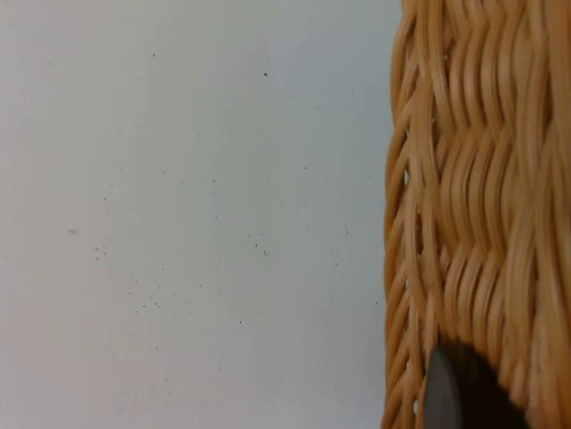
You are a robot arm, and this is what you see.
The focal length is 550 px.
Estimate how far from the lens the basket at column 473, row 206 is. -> 0.105 m
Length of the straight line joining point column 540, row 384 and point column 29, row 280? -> 0.181 m
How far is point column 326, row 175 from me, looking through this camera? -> 0.269 m
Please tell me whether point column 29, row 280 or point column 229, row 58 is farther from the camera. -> point column 229, row 58
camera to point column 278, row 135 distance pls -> 0.256 m
